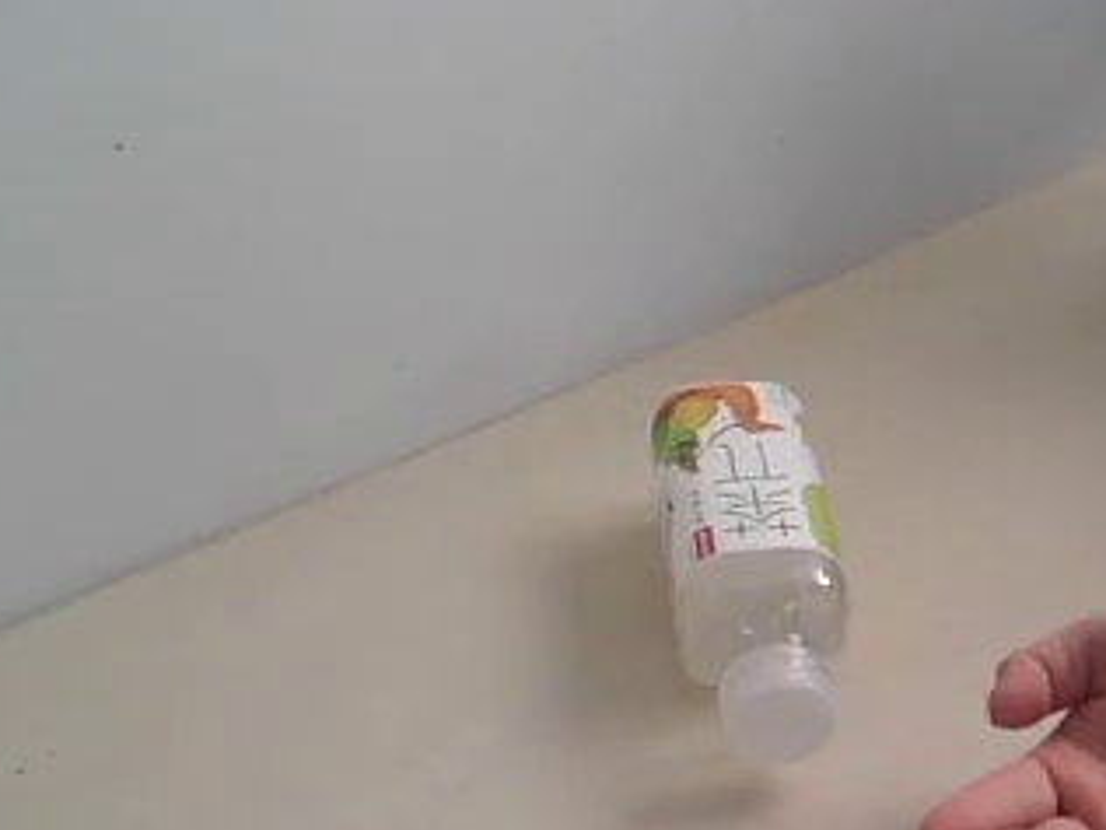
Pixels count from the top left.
Q1. What's the minimum gripper opening that fits around the bottle? Give it in millimetres.
A1. 58 millimeters

